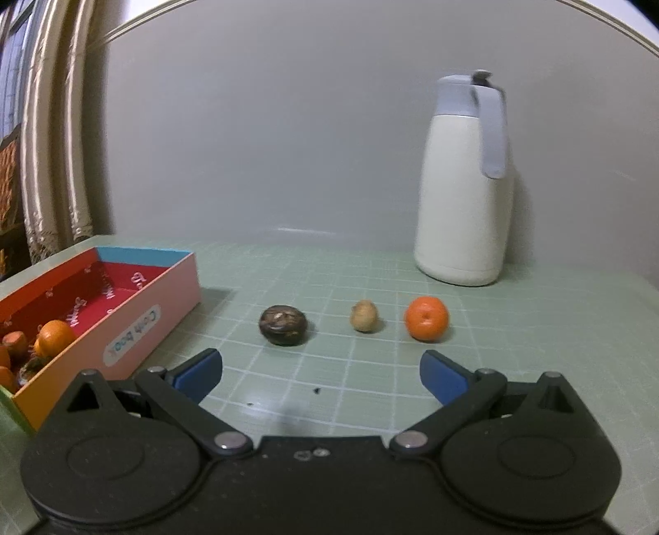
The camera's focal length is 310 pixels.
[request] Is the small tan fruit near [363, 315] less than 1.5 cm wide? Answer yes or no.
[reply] no
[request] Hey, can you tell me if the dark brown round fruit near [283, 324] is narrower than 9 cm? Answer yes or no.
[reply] yes
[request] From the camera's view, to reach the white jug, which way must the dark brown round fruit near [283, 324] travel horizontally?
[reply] right
